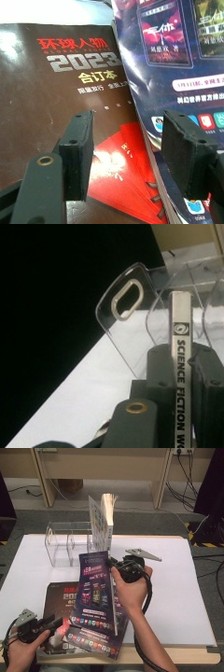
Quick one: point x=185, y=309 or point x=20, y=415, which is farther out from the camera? point x=20, y=415
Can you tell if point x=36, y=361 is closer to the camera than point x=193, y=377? No.
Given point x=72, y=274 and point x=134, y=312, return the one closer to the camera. point x=134, y=312
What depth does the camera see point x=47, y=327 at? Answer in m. 1.42
